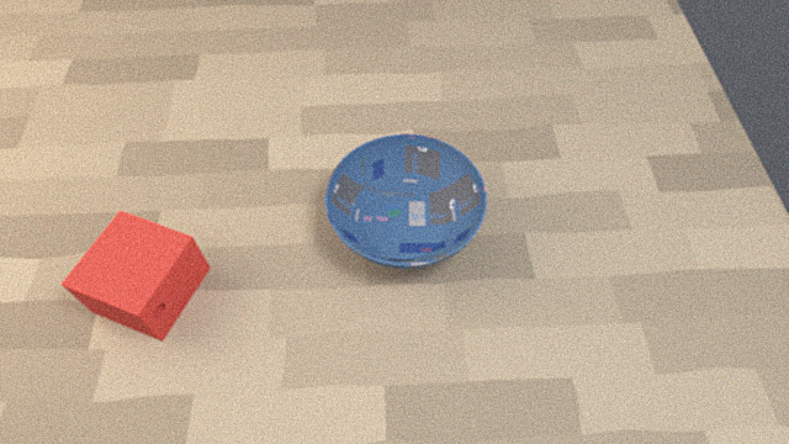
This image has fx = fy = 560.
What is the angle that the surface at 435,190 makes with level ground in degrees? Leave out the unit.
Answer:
45
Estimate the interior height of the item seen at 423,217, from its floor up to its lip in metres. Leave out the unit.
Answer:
0.040
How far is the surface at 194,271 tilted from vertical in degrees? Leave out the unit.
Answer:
0
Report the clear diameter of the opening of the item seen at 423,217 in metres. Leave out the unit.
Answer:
0.116
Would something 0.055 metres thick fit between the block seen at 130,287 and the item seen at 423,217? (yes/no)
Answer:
yes
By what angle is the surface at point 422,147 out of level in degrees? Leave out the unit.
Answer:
68
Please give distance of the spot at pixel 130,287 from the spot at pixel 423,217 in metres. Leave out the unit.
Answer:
0.218
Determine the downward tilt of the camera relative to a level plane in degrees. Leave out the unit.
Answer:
57
